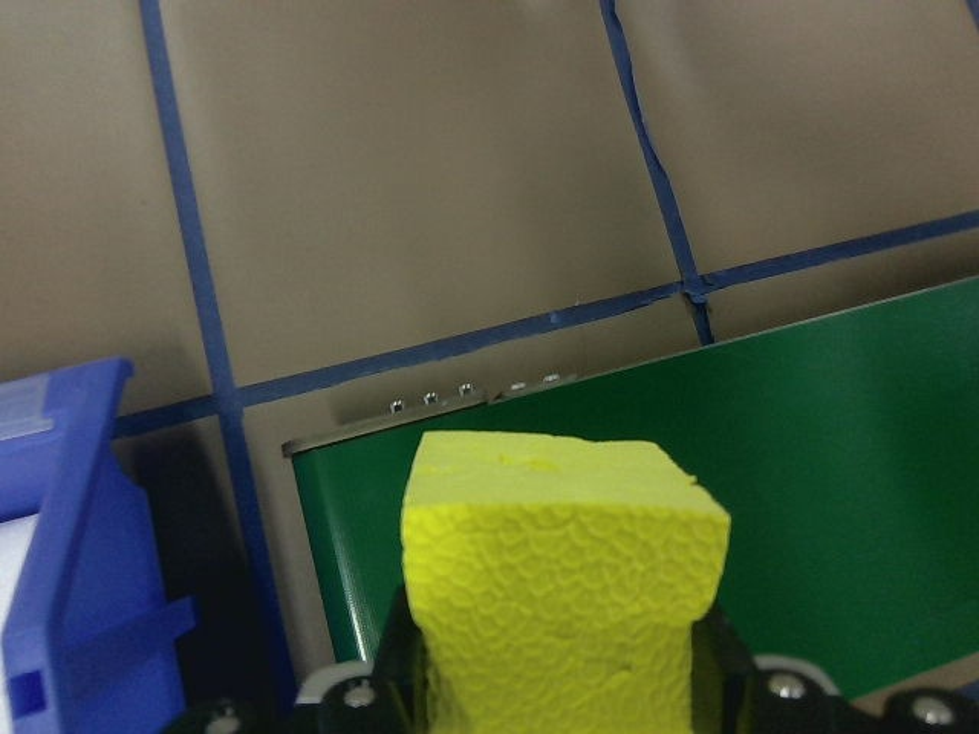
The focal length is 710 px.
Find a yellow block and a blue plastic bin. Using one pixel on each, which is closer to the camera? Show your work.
Yellow block: at (566, 557), depth ≈ 12.9 cm
Blue plastic bin: at (94, 627), depth ≈ 23.1 cm
Depths: 12.9 < 23.1
Answer: yellow block
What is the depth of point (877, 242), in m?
0.392
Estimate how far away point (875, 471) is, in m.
0.295
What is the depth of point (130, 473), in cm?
32.5
